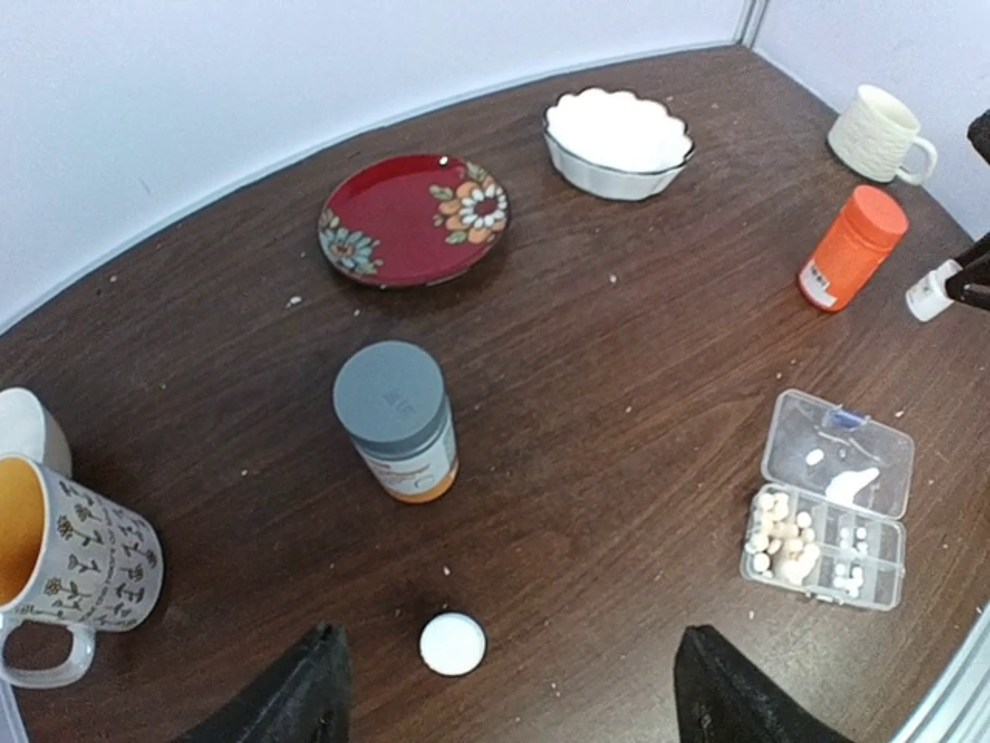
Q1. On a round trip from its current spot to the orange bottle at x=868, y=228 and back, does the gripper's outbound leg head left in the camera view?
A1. No.

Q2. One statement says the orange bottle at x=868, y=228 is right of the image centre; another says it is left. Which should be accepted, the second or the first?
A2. The first.

